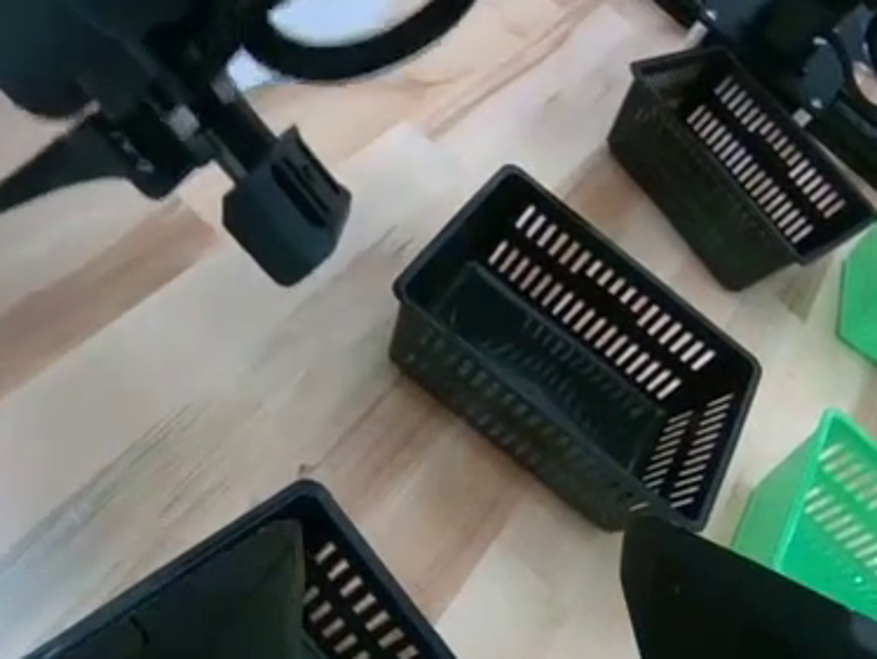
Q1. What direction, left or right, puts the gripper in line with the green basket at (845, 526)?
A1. Horizontally, the green basket at (845, 526) is offset from the gripper to the right.

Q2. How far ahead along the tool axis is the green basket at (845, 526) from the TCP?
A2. In the pointing direction, the distance still to close between the jaws and the green basket at (845, 526) is 258 mm.

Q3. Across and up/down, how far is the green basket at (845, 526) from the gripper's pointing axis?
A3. To center the green basket at (845, 526) on the tool axis, the gripper moves 228 mm to the right and 132 mm down.

